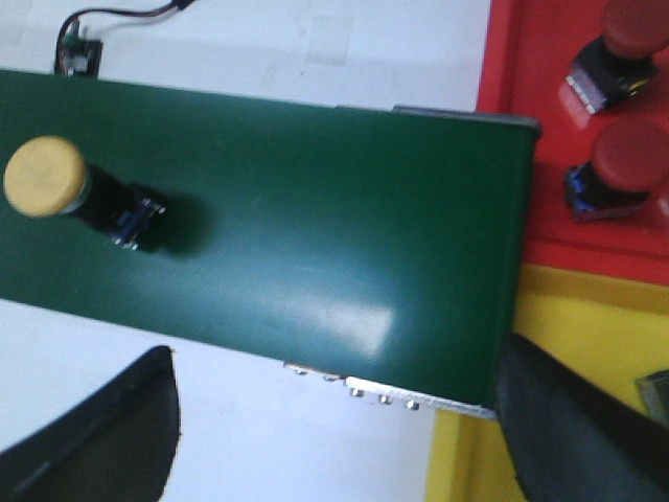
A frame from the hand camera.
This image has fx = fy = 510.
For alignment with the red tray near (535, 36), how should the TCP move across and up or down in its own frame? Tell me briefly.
Jog 0.137 meters right and 0.076 meters up.
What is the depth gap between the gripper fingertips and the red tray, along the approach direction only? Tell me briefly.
Around 0.289 meters forward.
